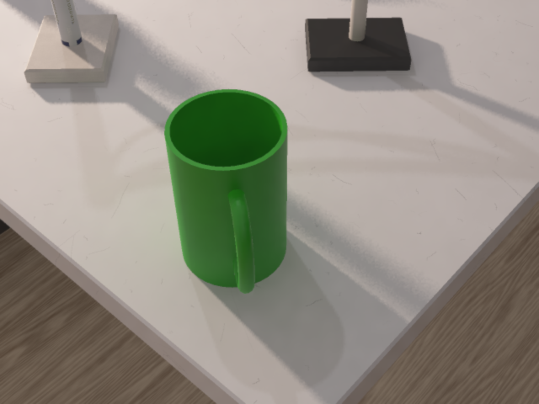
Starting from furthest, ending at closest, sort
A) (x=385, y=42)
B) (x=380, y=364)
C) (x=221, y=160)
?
1. (x=385, y=42)
2. (x=221, y=160)
3. (x=380, y=364)

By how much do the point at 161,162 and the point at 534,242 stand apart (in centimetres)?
116.0

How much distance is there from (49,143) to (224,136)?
0.589 ft

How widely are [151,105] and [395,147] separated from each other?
0.674 ft

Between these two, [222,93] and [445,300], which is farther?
[445,300]

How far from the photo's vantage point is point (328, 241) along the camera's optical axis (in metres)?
0.52

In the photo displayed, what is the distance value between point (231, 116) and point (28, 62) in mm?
256

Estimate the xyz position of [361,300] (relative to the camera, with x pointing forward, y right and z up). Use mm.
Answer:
(485, 60, -65)

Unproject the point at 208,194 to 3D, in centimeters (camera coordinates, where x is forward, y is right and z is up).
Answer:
(43.0, -3.5, 0.5)

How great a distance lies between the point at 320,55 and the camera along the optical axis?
645mm

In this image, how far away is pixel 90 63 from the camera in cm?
64.0

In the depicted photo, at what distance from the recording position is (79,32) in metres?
0.66

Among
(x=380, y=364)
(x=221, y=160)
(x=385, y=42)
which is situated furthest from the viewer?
(x=385, y=42)

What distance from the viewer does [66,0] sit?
0.63 meters

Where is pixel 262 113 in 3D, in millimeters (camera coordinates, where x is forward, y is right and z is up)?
(464, -4, 55)

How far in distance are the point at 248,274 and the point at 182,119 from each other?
10.6 centimetres

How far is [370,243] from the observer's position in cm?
51.8

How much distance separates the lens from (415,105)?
620 millimetres

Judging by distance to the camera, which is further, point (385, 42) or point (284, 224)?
point (385, 42)

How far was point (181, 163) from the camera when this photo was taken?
42.4cm

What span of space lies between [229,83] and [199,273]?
0.21m

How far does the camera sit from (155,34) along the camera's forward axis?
694 millimetres

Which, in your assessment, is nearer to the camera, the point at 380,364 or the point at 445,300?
the point at 380,364
